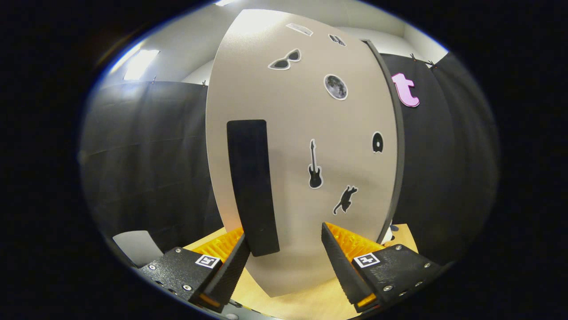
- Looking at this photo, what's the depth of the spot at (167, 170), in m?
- 0.769 m
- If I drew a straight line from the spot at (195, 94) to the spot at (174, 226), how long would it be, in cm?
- 122.6 cm
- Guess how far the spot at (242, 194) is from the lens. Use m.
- 0.105 m
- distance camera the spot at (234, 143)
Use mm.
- 99 mm
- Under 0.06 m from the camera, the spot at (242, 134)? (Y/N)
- N
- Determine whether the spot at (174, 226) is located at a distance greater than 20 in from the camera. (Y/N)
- Y
